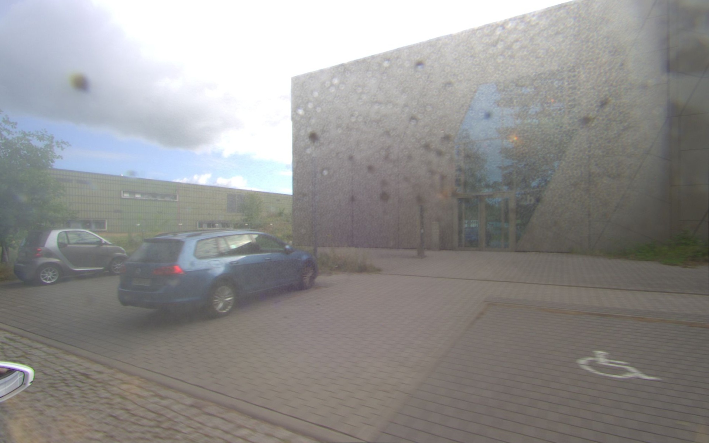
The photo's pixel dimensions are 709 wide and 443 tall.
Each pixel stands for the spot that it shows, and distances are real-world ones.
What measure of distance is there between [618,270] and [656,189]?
555cm

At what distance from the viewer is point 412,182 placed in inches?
717

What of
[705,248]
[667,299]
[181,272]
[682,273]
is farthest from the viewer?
[705,248]

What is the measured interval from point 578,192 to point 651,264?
4299mm

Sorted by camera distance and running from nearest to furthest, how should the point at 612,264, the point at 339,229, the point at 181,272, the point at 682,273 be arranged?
the point at 181,272 → the point at 682,273 → the point at 612,264 → the point at 339,229

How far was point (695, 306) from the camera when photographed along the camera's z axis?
6.37m

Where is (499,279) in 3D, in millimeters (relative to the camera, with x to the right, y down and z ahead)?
(3747, 1280, 9424)

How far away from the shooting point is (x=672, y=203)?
43.3 ft

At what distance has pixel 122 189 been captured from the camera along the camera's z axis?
64.3m

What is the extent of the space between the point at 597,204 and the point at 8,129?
70.7 feet

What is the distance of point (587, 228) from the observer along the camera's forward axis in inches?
571

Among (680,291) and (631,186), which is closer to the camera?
(680,291)

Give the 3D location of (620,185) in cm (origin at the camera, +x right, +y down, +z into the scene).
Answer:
(1024, -159, 1398)

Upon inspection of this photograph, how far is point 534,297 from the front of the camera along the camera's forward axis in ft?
23.9

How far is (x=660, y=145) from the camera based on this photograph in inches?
526

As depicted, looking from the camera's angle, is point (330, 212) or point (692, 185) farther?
point (330, 212)

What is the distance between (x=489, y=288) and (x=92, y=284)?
10.4m

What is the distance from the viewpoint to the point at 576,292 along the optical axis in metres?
7.67

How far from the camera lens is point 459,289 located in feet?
27.0

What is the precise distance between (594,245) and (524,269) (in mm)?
5652

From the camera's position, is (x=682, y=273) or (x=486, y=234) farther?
(x=486, y=234)

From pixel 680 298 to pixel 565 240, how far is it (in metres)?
8.25

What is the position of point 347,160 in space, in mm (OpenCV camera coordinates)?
(-395, -3591, 20077)
